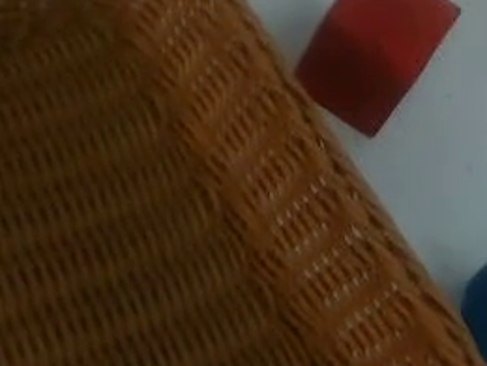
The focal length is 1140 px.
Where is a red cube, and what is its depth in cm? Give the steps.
Position in the image: (379, 44)
Edge pixels: (326, 13), (418, 74)
Apparent size = sqrt((418 - 326)^2 + (74 - 13)^2) = 110 px
True size: about 4.7 cm
Distance from the camera = focal length * true size / apparent size = 1140 * 4.7 / 110 = 48.7 cm
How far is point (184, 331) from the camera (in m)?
0.451
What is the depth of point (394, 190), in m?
0.524
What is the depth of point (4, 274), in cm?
44.2
